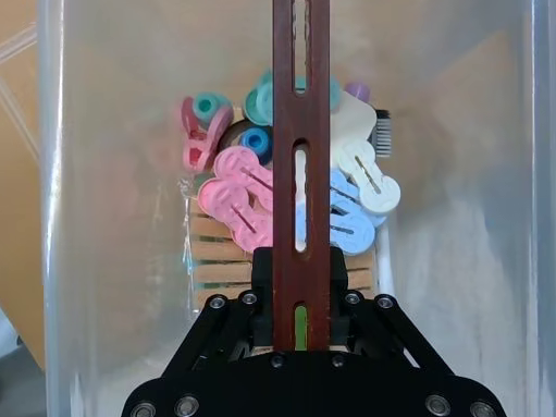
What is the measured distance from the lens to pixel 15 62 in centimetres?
44.6

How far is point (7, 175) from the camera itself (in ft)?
1.52

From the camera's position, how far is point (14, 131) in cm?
45.6

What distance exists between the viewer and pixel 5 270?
47.9cm

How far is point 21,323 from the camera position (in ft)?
1.60

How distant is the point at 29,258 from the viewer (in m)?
0.48

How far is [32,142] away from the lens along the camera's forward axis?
459 mm
